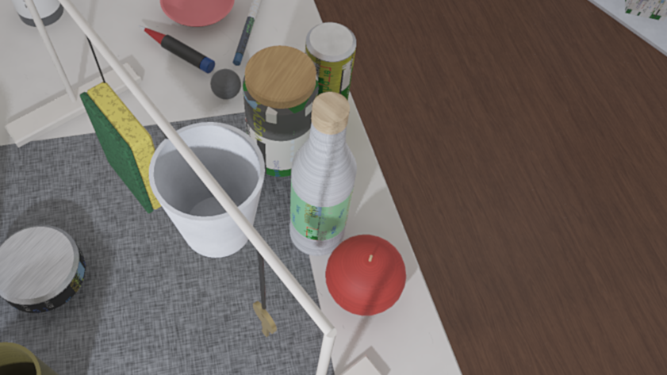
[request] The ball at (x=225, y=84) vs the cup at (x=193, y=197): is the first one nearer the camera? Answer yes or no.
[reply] no
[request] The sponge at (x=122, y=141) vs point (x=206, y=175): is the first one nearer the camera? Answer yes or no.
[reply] no
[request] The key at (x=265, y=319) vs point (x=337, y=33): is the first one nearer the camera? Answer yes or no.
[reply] yes
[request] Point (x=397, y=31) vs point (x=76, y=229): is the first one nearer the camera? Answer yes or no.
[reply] no
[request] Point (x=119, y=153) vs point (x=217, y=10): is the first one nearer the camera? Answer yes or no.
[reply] yes
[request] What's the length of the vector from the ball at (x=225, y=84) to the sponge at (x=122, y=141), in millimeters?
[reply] The actual distance between the ball at (x=225, y=84) and the sponge at (x=122, y=141) is close to 277 mm.
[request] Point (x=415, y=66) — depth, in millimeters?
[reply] Point (x=415, y=66) appears at a camera distance of 1997 mm.
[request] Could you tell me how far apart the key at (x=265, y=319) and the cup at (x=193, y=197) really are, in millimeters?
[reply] A string stretched from the key at (x=265, y=319) to the cup at (x=193, y=197) would measure 110 mm.
